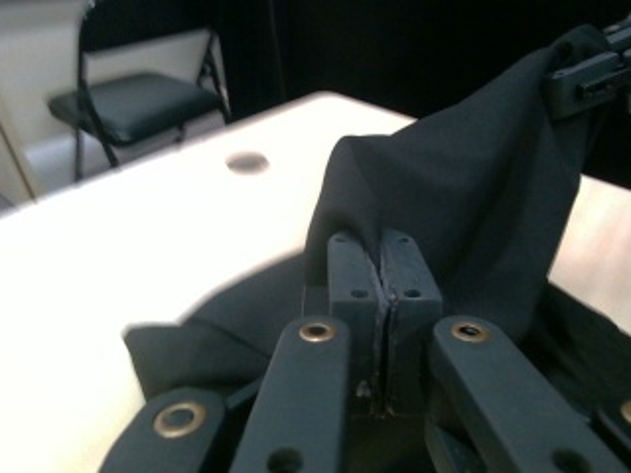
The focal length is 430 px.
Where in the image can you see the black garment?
(442, 198)

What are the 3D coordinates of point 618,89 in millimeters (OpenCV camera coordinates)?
(152, -74, 209)

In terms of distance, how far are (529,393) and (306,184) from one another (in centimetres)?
42.9

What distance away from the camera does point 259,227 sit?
0.409 metres

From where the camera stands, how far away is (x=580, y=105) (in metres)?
0.210

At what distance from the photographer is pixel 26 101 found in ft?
4.343

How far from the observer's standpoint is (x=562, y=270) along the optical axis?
0.367 m

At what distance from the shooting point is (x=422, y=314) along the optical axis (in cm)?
7.9

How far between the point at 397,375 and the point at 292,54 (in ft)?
5.318

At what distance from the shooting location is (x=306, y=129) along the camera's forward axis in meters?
0.591

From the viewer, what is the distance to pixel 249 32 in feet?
4.798

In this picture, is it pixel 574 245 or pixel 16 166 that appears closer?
pixel 574 245

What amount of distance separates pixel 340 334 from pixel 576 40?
8.95 inches

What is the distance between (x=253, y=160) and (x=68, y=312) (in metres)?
0.268

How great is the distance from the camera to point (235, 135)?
569mm

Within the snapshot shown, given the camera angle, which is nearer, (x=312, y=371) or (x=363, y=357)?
(x=312, y=371)

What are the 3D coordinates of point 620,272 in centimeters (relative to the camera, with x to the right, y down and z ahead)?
(26.9, 3.2, 36.8)

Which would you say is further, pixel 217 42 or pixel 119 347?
pixel 217 42
